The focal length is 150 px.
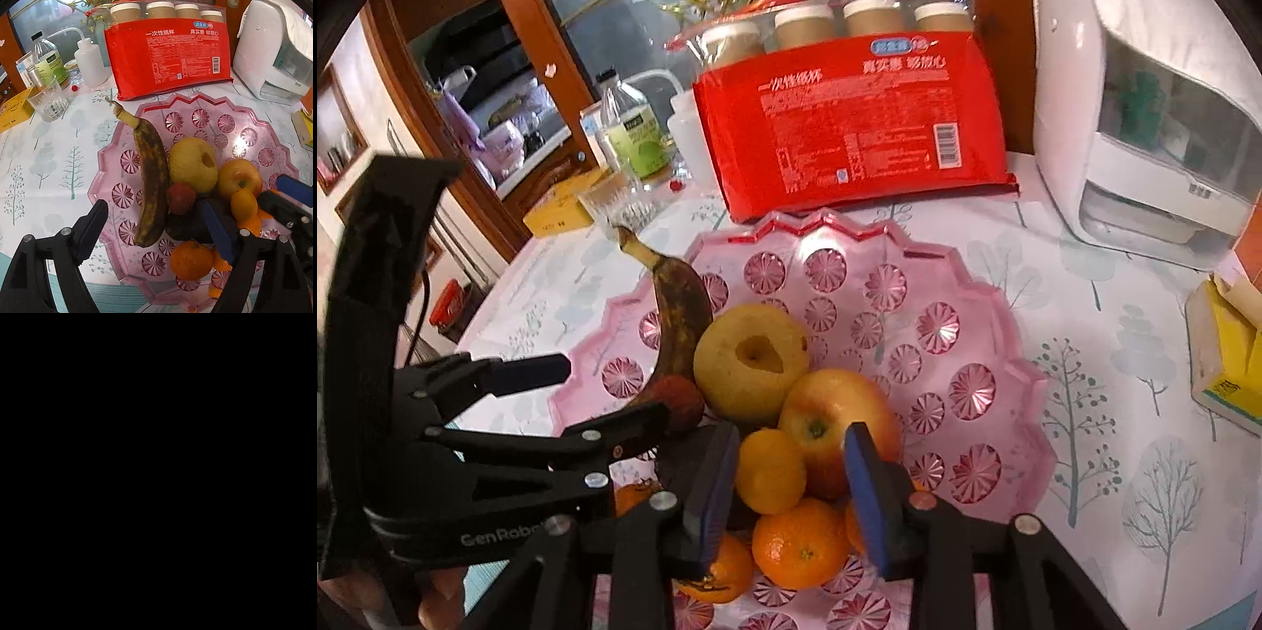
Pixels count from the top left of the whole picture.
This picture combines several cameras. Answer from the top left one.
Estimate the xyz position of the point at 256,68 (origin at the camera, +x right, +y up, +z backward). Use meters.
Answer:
(0.246, 0.220, -0.254)

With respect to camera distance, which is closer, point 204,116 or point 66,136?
point 204,116

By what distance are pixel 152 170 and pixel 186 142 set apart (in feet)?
0.17

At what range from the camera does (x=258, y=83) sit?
27.0 cm

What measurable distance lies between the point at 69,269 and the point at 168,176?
0.459 ft

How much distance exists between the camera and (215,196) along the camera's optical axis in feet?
0.56

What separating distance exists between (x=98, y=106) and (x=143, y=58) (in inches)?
5.50

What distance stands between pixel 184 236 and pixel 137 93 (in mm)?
251

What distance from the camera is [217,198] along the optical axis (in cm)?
15.9

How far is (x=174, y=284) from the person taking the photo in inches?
4.16

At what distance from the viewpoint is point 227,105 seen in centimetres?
20.1

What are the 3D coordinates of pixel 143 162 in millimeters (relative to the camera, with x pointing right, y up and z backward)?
(-15, -6, -165)

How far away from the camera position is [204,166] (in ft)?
0.52

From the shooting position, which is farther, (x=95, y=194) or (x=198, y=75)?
(x=198, y=75)

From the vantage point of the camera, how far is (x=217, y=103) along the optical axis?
0.20 m

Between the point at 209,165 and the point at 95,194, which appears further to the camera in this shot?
the point at 209,165

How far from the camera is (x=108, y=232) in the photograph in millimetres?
122

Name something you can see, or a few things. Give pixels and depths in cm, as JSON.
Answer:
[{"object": "pink tray", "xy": [203, 105], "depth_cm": 20.7}, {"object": "browned banana", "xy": [150, 183], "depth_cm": 16.2}]
